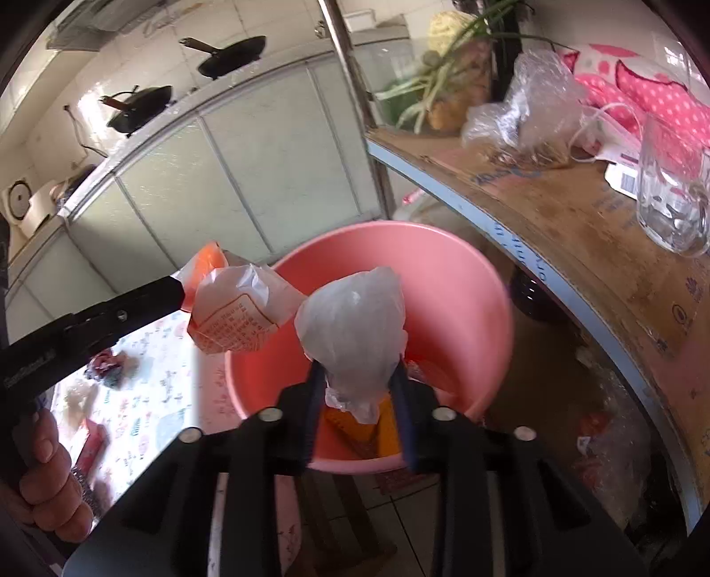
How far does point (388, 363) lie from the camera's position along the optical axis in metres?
0.107

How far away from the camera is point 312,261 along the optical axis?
28.0cm

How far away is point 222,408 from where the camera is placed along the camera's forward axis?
191 mm

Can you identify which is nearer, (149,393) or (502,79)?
(149,393)

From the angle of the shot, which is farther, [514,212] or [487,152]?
[487,152]

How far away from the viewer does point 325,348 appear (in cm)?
10.8

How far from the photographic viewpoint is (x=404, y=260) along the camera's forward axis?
28.0 cm

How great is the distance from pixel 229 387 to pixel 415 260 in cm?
20.7

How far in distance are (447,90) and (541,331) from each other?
19.08 inches

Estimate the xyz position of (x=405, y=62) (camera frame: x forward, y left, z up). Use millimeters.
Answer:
(273, -68, 318)

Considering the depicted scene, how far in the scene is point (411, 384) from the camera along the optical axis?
0.095 m

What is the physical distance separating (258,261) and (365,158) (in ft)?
1.980

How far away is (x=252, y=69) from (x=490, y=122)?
81.9 cm

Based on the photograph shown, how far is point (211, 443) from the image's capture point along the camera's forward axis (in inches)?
2.58

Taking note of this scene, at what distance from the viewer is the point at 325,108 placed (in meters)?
0.778

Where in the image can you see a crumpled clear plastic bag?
(355,328)

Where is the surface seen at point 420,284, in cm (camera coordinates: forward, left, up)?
(29.1, -6.9, 0.9)
